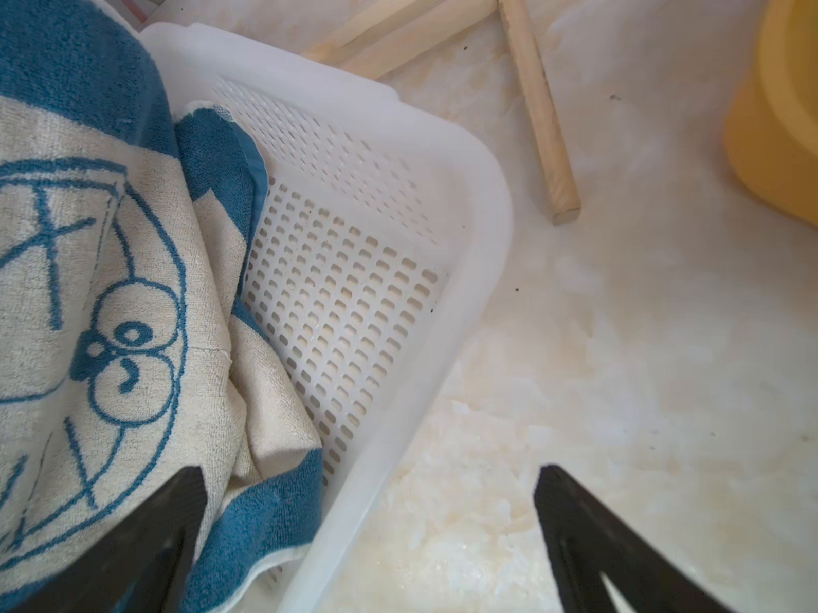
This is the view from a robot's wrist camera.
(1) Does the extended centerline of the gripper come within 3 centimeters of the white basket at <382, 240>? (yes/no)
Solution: Yes
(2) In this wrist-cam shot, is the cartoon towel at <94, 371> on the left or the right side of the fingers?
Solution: Left
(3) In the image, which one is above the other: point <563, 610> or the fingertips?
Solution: The fingertips
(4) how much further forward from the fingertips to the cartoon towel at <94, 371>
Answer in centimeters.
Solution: 8.5 centimeters
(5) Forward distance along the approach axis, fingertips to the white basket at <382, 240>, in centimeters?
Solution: 16.7 centimeters
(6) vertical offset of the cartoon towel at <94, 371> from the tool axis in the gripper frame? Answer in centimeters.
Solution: Down: 2.9 centimeters
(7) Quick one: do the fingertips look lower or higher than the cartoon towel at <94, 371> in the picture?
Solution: Lower
